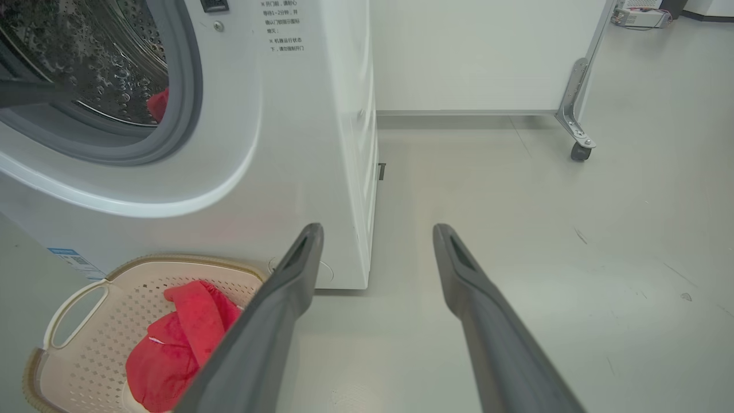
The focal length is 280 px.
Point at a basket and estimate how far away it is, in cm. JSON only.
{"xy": [75, 379], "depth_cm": 36.5}
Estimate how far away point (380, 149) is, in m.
0.919
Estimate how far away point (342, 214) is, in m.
0.380
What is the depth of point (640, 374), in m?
0.404
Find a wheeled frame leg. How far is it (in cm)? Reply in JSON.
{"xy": [585, 144], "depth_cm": 75.2}
